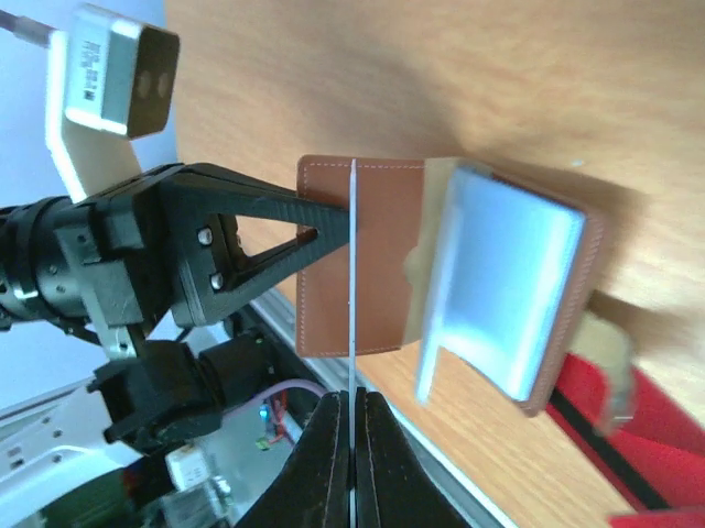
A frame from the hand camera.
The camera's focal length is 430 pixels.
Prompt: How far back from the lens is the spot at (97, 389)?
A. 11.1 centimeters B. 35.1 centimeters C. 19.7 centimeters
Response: B.

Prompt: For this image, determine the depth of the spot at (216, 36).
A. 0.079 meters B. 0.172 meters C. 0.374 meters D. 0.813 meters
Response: C.

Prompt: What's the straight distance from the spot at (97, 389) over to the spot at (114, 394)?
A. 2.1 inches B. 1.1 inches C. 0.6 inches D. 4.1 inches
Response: C.

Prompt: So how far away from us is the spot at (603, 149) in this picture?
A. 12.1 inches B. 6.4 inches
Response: B.

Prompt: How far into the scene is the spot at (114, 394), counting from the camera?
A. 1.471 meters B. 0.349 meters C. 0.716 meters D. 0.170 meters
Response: B.

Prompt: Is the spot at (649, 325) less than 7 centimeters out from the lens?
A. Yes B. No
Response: B.

